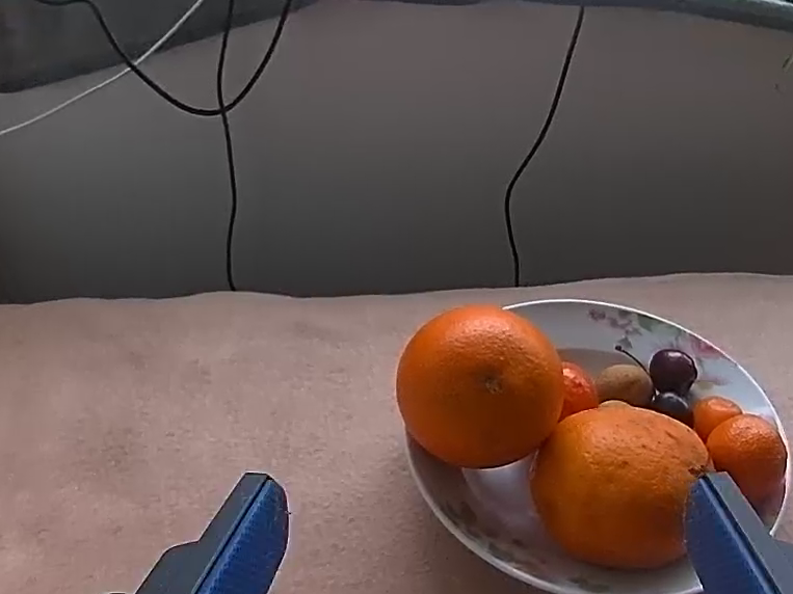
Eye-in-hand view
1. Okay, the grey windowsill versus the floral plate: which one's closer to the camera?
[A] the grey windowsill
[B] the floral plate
[B] the floral plate
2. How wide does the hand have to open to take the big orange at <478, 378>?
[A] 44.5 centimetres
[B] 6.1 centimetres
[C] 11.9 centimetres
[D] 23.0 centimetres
[B] 6.1 centimetres
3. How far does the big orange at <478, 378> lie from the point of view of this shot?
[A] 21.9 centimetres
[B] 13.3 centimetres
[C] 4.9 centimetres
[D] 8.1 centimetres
[A] 21.9 centimetres
